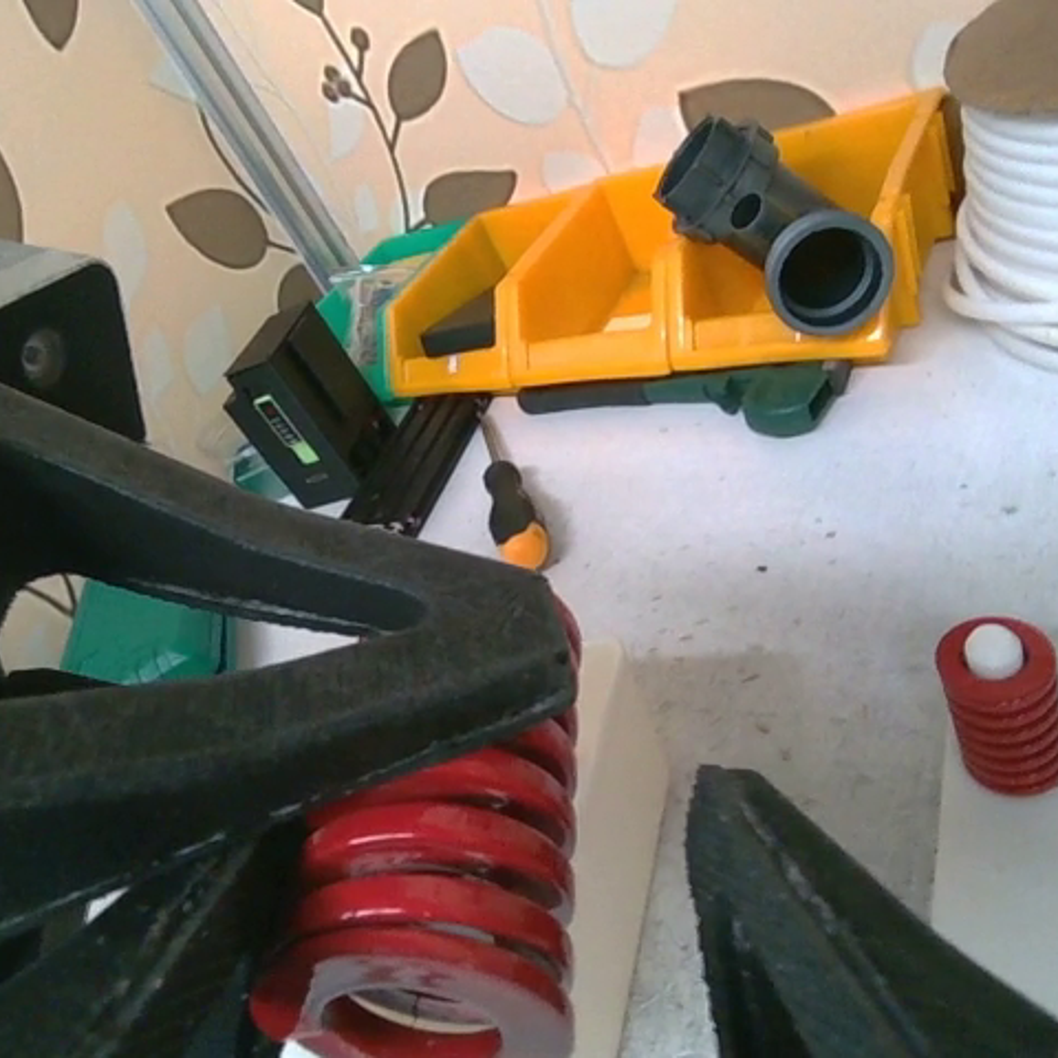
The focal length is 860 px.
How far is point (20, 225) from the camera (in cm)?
64.2
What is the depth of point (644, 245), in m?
0.636
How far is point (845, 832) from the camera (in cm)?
28.8
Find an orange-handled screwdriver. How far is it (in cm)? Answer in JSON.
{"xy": [514, 523], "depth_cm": 46.4}
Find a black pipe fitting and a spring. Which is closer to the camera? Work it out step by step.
Black pipe fitting: at (730, 192), depth ~ 43.7 cm
Spring: at (426, 946), depth ~ 6.9 cm
Compare the depths: 6.9 < 43.7
Closer to the camera: spring
